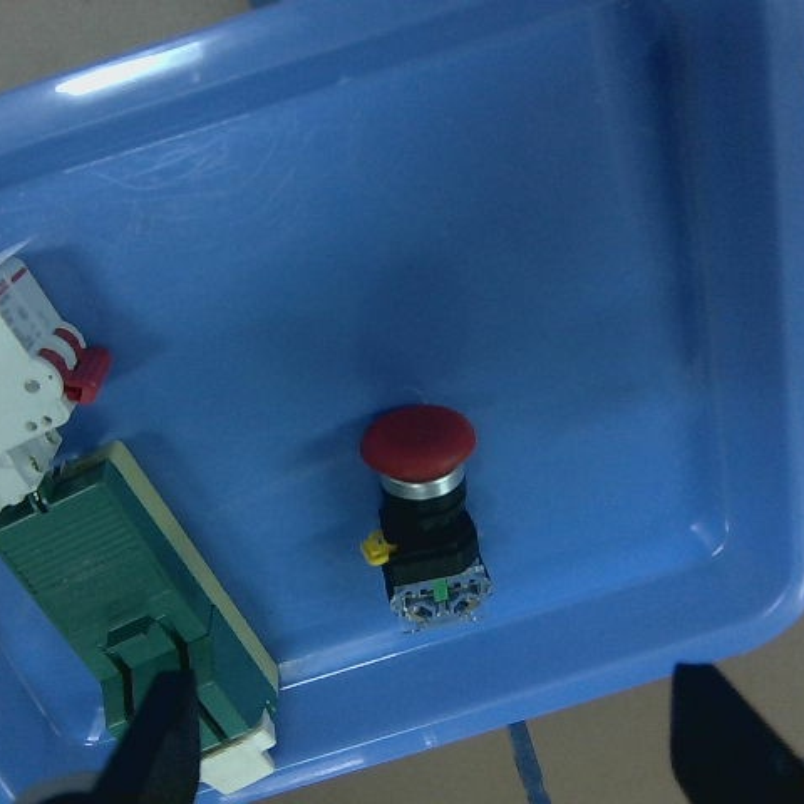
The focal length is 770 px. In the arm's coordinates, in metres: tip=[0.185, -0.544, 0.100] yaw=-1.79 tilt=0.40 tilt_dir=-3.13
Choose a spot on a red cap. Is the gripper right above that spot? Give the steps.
Red cap: pixel (417, 443)
Going straight down, the gripper lands at: (382, 466)
Error right in the image ≈ 0.011 m
Error up in the image ≈ 0.005 m
Image right, in the arm's axes = (cos(yaw), sin(yaw)) = (cos(-1.79), sin(-1.79)) = (-0.217, -0.976)
Image up, in the arm's axes = (-sin(yaw), cos(yaw)) = (0.976, -0.217)
Move = error right × image right + error up × image up = 0.011 × (-0.217, -0.976) + 0.005 × (0.976, -0.217) = (0.002, -0.012) m
Target = tip + move = (0.185, -0.544) + (0.002, -0.012) = (0.187, -0.556) m
Distance to move = √(0.002² + (-0.012)²) = 0.012 m
Lined up (within 0.02 m)? 0.012 < 0.02, so yes
